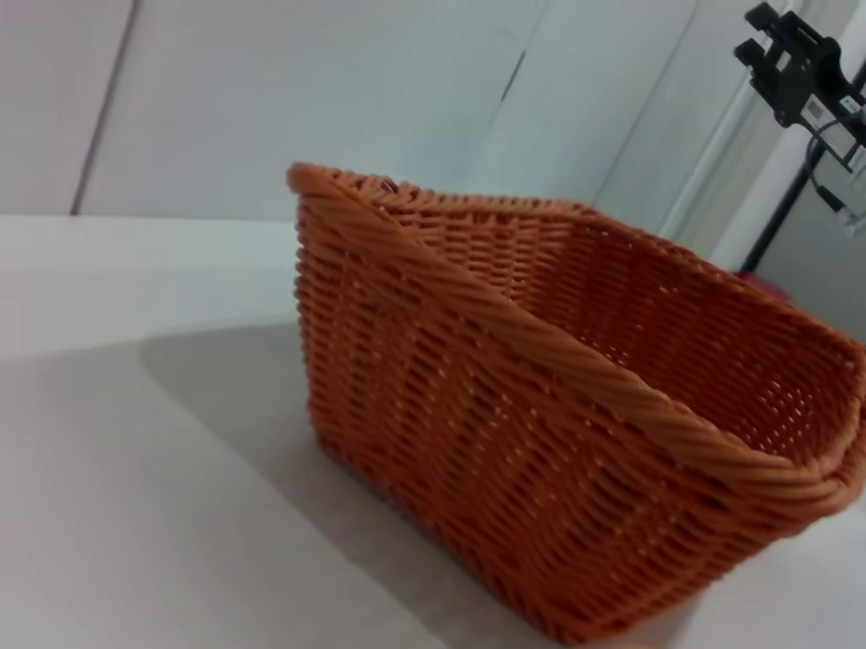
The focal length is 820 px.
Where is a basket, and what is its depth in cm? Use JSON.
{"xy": [600, 415], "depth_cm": 26.7}
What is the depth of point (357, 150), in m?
0.628
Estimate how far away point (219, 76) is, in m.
0.497
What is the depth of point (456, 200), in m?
0.449
